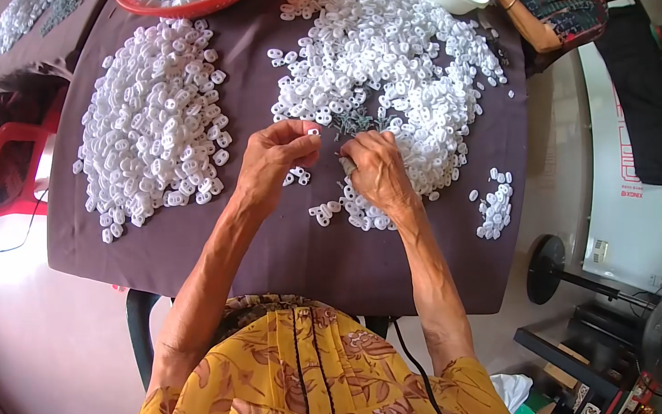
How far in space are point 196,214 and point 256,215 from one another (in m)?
0.119

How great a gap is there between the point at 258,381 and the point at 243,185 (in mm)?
196

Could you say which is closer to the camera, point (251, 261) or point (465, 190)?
point (251, 261)

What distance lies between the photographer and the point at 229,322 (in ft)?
1.084

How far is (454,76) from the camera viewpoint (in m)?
0.429

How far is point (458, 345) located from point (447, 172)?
0.276 m

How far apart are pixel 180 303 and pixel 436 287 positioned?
0.319 meters

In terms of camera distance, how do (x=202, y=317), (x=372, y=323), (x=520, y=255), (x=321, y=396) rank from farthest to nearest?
(x=520, y=255)
(x=372, y=323)
(x=202, y=317)
(x=321, y=396)

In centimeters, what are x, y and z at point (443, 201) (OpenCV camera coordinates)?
(19.9, -1.3, 46.2)

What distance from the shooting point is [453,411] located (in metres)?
0.196

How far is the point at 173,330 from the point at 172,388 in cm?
8.1

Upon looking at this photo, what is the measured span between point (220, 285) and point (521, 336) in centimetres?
161.7

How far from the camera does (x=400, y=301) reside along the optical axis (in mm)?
431

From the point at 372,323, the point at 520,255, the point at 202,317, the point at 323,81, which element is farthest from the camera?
the point at 520,255

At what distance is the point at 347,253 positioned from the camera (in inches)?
16.03

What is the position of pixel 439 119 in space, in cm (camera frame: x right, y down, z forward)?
(17.6, -14.5, 41.0)

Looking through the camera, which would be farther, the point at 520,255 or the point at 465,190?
the point at 520,255

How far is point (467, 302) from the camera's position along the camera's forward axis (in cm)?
50.2

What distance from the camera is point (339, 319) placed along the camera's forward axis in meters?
0.333

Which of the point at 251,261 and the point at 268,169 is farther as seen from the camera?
the point at 251,261

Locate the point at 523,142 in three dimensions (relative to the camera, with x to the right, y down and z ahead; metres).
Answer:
(0.426, -0.154, 0.495)

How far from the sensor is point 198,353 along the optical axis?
10.69 inches

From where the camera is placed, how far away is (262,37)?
35.2cm
